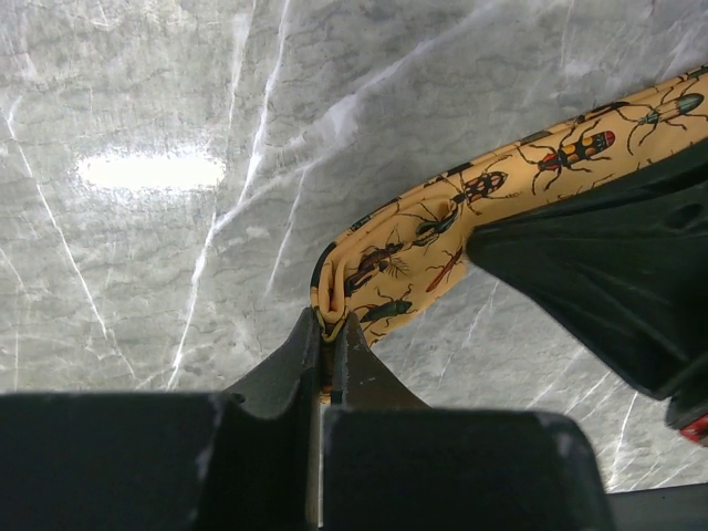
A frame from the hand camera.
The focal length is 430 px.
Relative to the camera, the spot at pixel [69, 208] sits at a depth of 16 centimetres.
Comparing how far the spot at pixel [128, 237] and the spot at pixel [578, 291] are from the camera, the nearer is the spot at pixel [578, 291].
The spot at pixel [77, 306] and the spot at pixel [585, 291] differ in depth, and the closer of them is the spot at pixel [585, 291].
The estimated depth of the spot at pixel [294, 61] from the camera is 15 centimetres.
